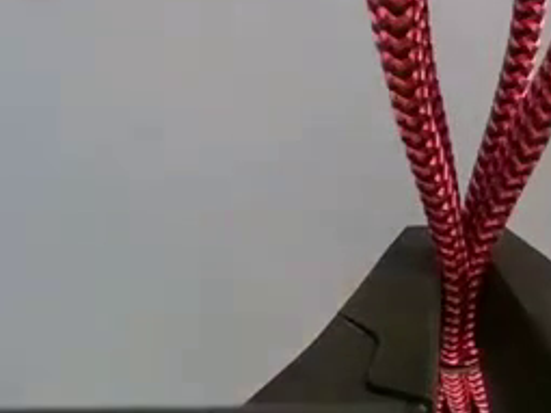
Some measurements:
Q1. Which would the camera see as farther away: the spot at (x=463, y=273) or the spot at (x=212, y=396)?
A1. The spot at (x=212, y=396)

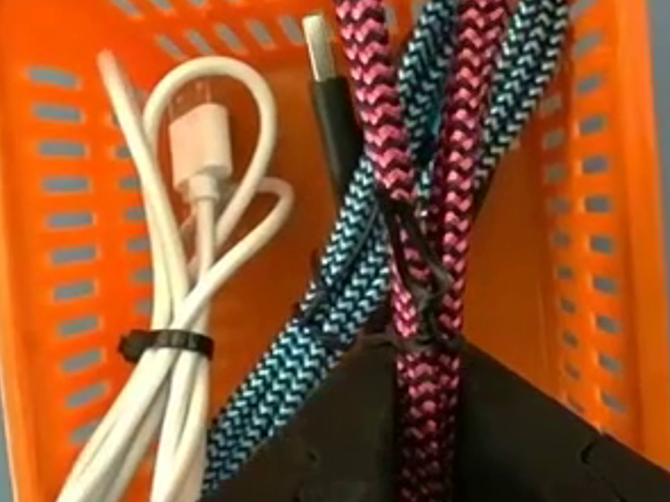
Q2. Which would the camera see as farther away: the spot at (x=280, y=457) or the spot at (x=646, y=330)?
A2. The spot at (x=646, y=330)

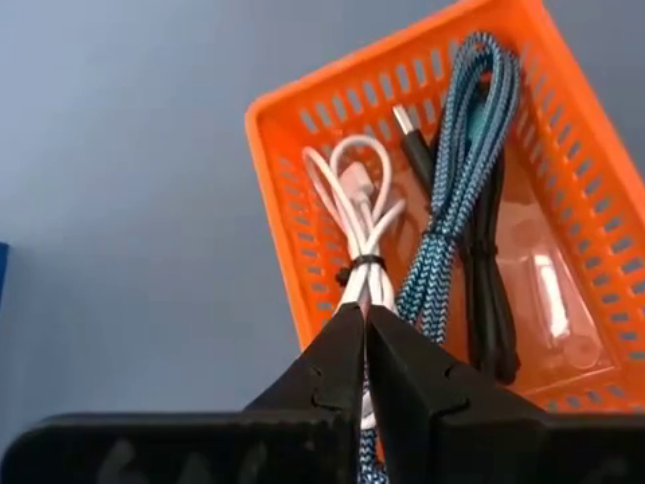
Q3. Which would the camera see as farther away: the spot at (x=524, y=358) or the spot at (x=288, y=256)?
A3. The spot at (x=524, y=358)

